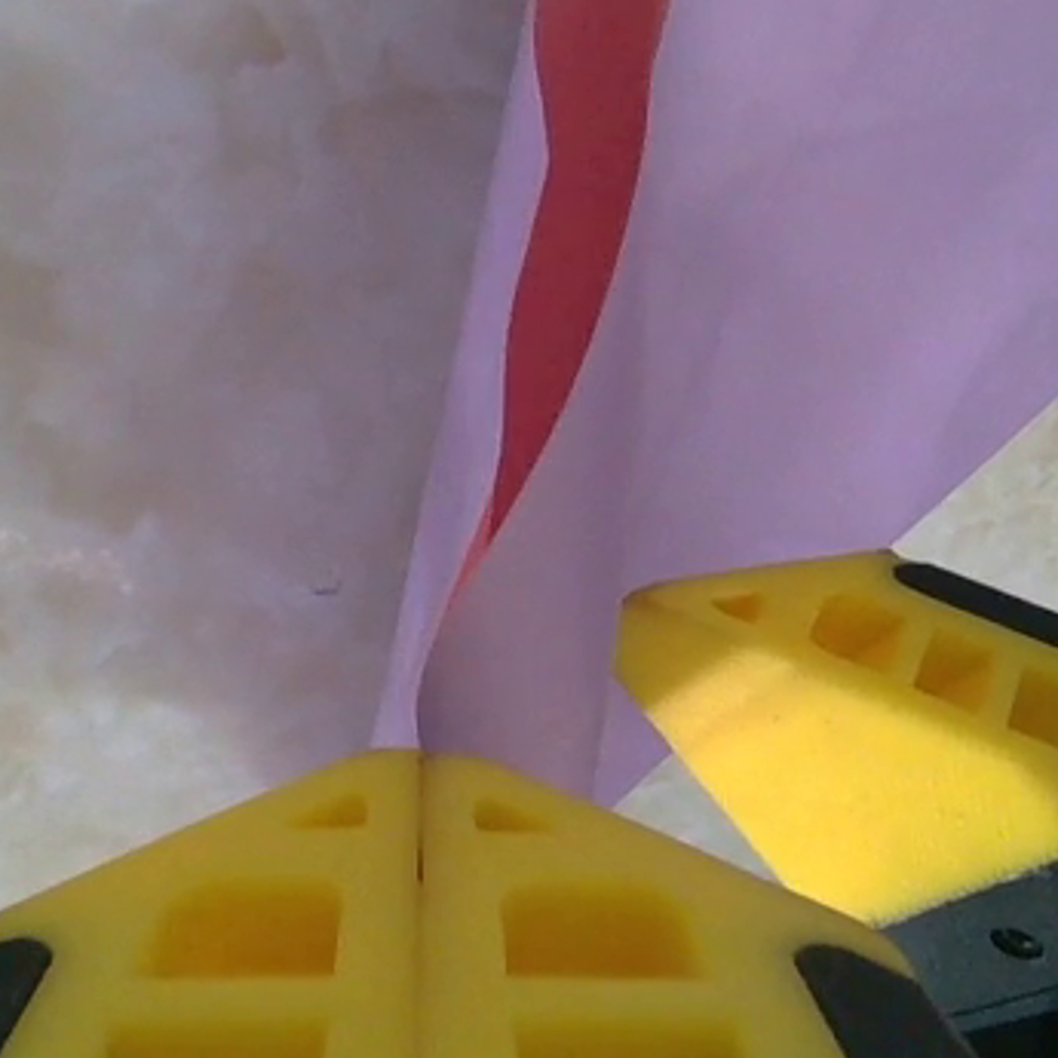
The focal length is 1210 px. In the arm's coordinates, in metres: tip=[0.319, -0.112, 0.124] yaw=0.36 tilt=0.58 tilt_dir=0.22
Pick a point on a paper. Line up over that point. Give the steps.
Paper: pixel (924, 87)
Where the gripper would land: (5, 282)
Gap right in the picture ≈ 0.191 m
Gap up in the picture ≈ 0.001 m
Picture right, in the arm's axes = (cos(yaw), sin(yaw)) = (cos(0.36), sin(0.36)) = (0.936, 0.352)
Picture up, in the arm's axes = (-sin(yaw), cos(yaw)) = (-0.352, 0.936)
Move = gap right × picture right + gap up × picture up = 0.191 × (0.936, 0.352) + 0.001 × (-0.352, 0.936) = (0.178, 0.068) m
Target = tip + move = (0.319, -0.112) + (0.178, 0.068) = (0.497, -0.044) m
Length of the move = √(0.178² + 0.068²) = 0.191 m
Lined up before moving (within 0.02 m)? 0.191 ≥ 0.02, so no
